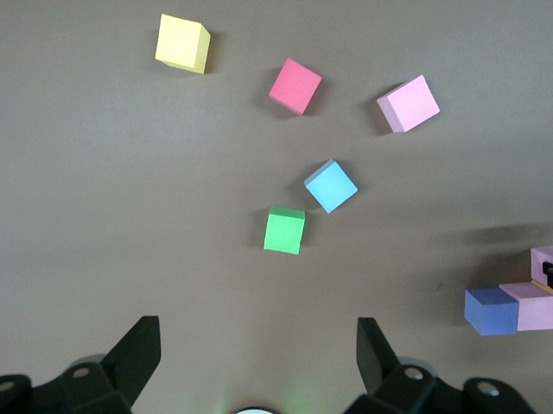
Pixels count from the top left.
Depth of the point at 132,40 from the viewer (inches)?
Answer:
about 21.6 in
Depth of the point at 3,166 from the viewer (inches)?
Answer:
about 23.7 in
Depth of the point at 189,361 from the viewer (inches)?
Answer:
about 26.9 in
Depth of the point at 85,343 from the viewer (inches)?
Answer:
about 26.8 in
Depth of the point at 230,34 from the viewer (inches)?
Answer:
about 21.3 in
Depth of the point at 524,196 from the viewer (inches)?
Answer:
about 23.2 in
